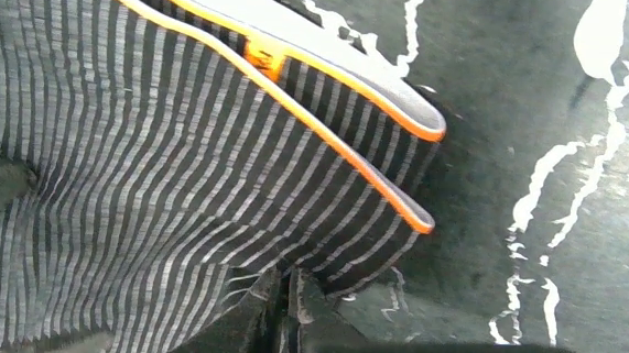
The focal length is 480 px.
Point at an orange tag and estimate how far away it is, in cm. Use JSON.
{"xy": [264, 52], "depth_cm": 12.9}
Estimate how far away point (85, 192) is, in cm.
17.9
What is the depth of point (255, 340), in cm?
8.9
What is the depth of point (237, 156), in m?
0.149
